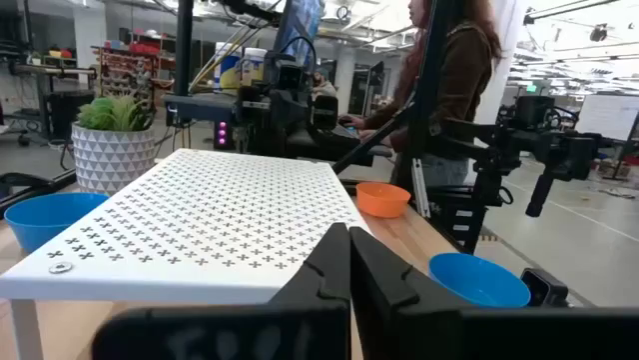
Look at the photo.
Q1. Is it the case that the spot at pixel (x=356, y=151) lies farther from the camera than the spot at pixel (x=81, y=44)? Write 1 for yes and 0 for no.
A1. 0

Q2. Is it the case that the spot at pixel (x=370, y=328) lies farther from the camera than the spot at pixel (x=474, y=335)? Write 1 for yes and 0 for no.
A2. 1

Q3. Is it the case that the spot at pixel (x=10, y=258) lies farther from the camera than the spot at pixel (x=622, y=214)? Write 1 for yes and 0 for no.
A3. 0

